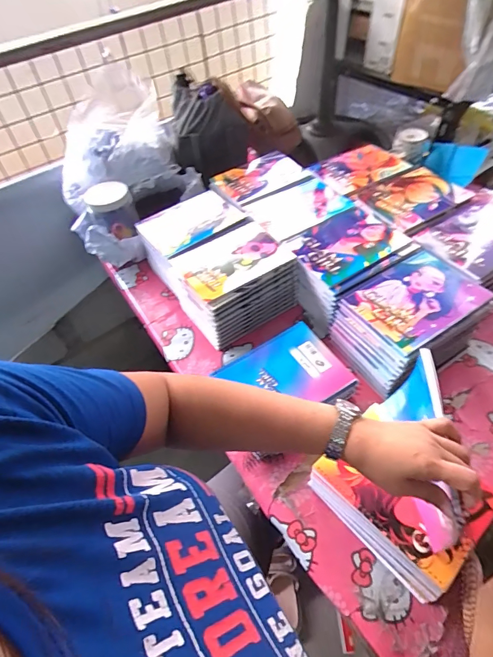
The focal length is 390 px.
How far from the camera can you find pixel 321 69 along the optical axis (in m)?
1.191

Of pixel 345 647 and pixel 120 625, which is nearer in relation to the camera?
pixel 120 625

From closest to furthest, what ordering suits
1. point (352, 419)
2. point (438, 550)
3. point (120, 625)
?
point (120, 625)
point (352, 419)
point (438, 550)

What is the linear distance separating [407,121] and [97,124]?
1.023 meters

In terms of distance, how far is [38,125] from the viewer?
916mm

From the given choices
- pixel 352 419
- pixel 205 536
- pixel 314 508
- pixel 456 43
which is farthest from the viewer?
pixel 456 43

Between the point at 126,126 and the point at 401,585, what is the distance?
105.7 centimetres

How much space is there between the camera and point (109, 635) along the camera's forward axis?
20.8cm

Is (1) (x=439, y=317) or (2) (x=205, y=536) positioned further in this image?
(1) (x=439, y=317)

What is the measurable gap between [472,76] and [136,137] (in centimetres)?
81.3

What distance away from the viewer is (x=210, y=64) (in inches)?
43.29

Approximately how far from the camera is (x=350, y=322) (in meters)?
0.678

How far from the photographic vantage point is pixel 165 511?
30.2 cm

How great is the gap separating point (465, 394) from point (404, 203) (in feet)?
1.357

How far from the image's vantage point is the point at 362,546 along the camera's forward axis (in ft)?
1.768

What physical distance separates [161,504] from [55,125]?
37.89 inches

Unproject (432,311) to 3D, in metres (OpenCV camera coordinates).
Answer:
(0.302, -0.027, 0.640)

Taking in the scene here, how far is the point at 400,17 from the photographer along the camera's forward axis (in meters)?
1.041

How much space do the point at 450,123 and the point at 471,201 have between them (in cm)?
38.3

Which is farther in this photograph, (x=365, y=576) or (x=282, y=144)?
(x=282, y=144)

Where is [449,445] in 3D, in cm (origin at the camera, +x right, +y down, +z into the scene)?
(20.6, 11.9, 39.9)

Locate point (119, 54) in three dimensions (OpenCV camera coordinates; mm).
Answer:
(-301, -647, 934)

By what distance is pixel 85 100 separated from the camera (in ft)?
3.064
